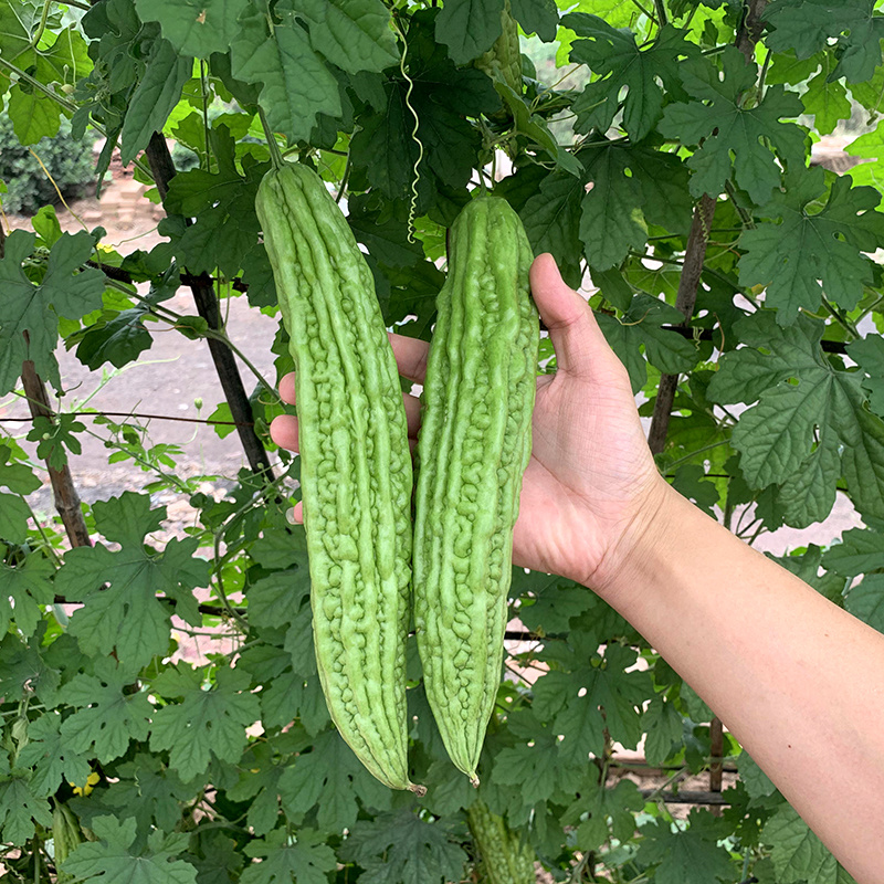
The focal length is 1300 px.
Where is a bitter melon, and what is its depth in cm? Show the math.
Location: (345, 464)
Opposite edges: (301, 164), (393, 787)
Size in the image = √((393 - 301)² + (787 - 164)²) = 630 px
Physical size ≈ 31.9 cm
Distance = focal length × physical size / size in the image = 1300 × 31.9 / 630 = 65.8 cm
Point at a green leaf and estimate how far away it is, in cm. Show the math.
Location: (130, 582)
Opposite edges: (122, 658), (141, 496)
Size in the image = √((141 - 122)² + (658 - 496)²) = 163 px
Physical size ≈ 10.6 cm
Distance = focal length × physical size / size in the image = 1300 × 10.6 / 163 = 84.5 cm
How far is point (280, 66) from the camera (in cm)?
55.7
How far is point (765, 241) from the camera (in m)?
0.757
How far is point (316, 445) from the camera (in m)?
0.653
